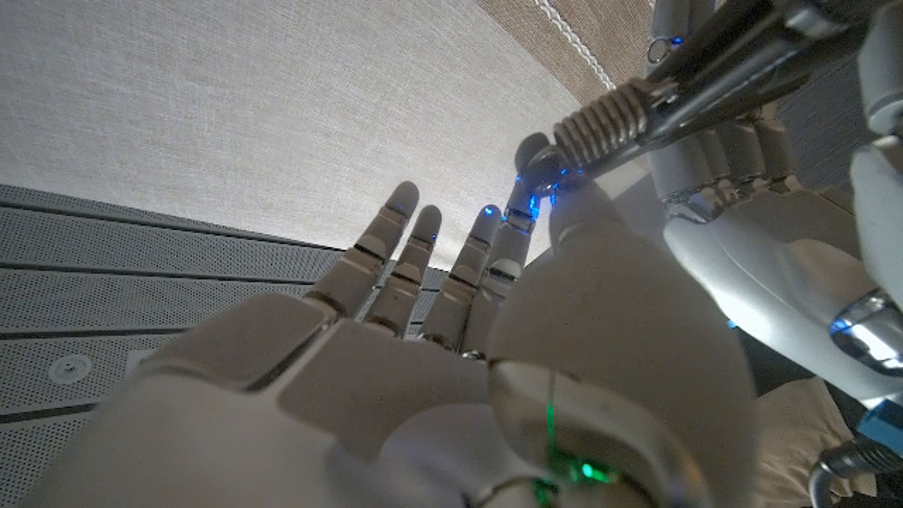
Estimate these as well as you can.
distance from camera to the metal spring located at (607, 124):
109 mm
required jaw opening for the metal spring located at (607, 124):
17 mm
